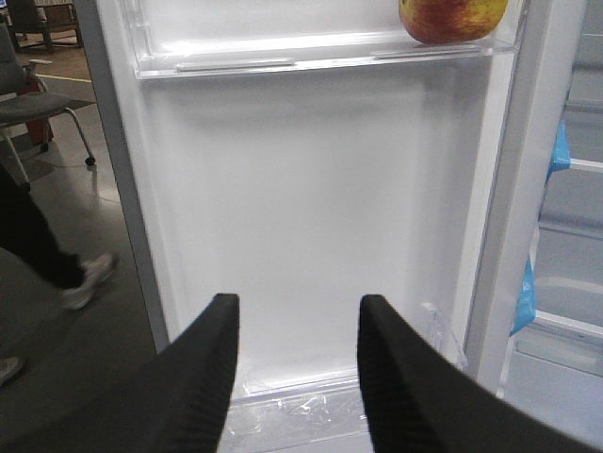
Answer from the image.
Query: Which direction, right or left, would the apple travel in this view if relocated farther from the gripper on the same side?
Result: right
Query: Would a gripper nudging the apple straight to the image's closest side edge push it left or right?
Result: right
